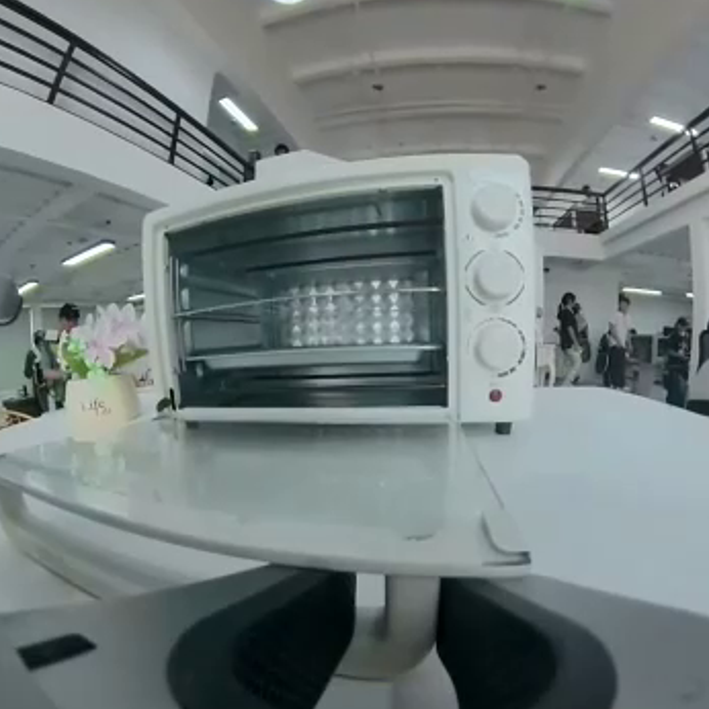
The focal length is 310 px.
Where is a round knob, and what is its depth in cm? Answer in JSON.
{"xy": [498, 345], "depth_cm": 26.8}
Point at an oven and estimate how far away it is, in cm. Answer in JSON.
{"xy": [324, 289], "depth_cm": 53.7}
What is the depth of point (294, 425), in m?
0.325
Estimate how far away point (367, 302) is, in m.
0.523
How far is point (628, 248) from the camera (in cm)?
414.3
